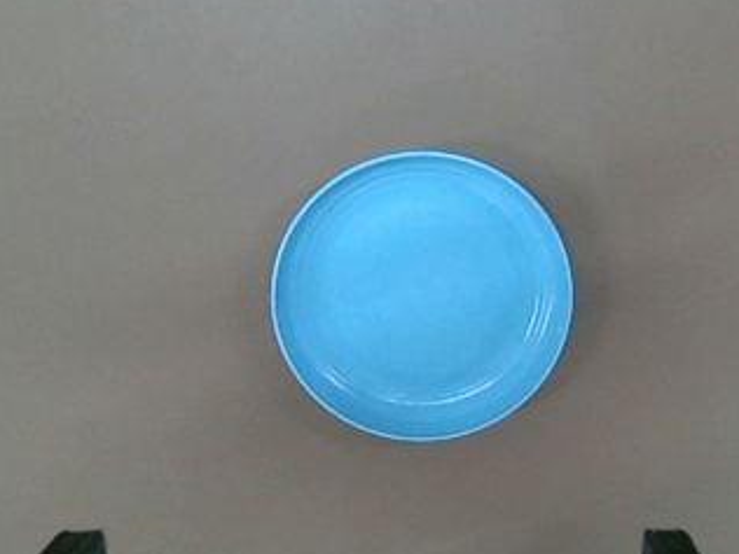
The blue plate at (419,277) measures 19.7 cm across.
